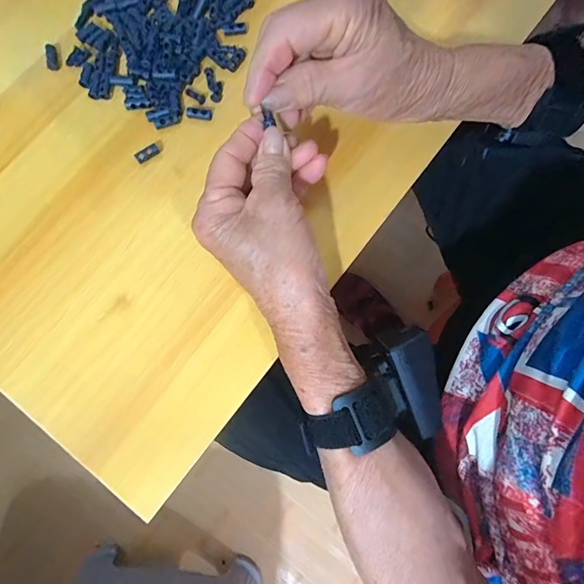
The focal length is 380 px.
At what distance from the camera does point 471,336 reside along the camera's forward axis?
0.298 metres

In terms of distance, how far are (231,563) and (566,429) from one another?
675 millimetres

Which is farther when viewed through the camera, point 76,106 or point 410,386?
point 76,106

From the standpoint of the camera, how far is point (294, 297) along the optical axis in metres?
0.212

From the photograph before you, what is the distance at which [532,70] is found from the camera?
228 millimetres

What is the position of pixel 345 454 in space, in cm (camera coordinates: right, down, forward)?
(3.0, 9.2, 21.7)

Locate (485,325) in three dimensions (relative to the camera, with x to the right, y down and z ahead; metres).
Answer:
(0.149, 0.026, 0.294)

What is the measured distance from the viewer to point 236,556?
68.4 centimetres

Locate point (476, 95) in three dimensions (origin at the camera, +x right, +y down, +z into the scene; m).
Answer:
(0.114, -0.121, 0.236)

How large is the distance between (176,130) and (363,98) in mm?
147

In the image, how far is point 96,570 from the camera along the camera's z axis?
614mm

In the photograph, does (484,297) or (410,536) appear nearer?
(410,536)

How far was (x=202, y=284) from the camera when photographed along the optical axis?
0.272m

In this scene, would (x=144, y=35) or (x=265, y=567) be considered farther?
(x=265, y=567)

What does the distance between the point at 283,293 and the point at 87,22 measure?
0.906 ft

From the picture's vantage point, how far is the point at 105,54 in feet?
0.963

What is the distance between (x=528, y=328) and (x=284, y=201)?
0.189m

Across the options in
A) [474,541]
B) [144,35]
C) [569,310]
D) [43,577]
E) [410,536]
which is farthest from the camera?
[43,577]

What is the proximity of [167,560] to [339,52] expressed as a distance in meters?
0.770

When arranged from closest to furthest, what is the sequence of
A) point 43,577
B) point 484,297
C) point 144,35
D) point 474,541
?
point 474,541
point 144,35
point 484,297
point 43,577

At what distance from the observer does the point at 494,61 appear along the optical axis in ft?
0.752

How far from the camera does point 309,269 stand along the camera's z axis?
0.713 feet

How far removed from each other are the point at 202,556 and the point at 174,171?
689 millimetres
